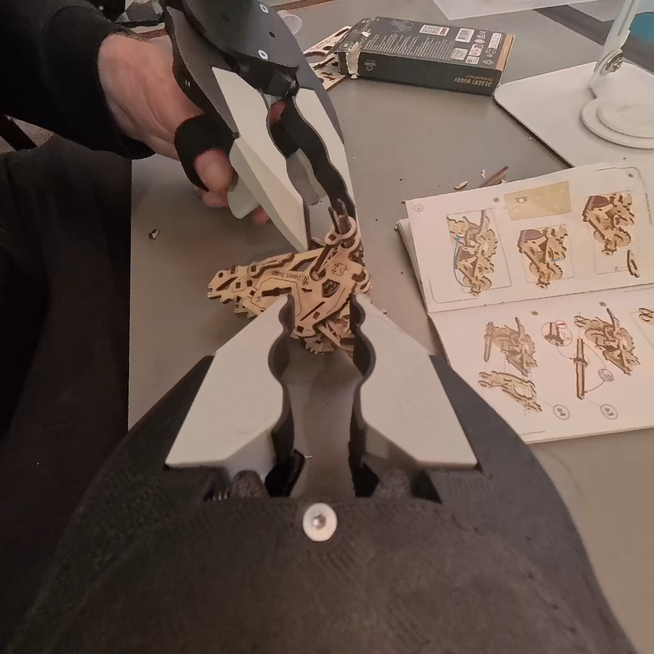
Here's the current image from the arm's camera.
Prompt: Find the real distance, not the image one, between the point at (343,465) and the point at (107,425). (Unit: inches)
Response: 5.8

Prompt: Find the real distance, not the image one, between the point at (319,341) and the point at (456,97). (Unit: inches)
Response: 13.4

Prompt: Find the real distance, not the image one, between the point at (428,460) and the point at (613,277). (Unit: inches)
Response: 9.0

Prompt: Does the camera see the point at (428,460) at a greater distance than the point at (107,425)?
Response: No.

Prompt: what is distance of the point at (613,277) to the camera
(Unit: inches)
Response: 7.8

